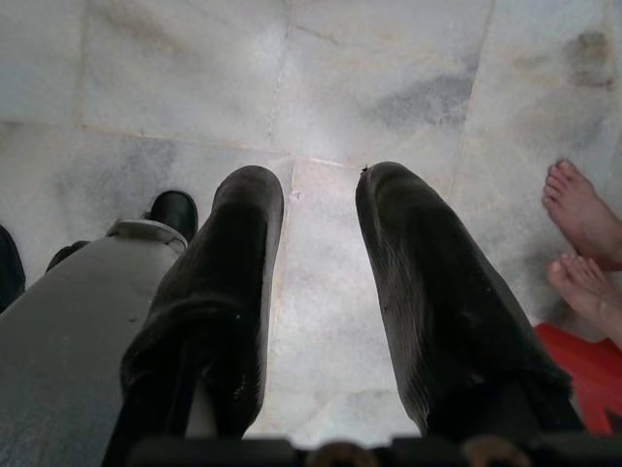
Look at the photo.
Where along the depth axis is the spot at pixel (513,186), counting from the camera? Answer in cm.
70.4cm from the camera.

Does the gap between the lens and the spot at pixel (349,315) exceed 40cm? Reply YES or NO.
YES.

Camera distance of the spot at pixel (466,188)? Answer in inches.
About 27.1in from the camera.

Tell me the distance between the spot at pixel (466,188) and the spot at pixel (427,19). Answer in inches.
Somewhere around 11.2in.

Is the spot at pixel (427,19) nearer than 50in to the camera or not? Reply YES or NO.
YES.

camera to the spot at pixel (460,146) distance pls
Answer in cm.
The depth is 67.4cm.

